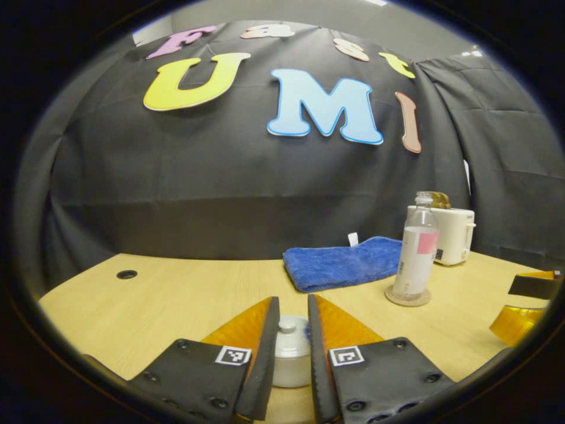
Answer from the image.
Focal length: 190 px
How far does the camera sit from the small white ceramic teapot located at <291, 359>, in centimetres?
7.9 cm
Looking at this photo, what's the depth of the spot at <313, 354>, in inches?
2.4 in
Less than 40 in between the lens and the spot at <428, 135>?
Yes
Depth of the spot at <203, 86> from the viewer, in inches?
16.7 in
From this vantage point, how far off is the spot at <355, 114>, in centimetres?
50.0 cm
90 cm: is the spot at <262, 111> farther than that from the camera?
No
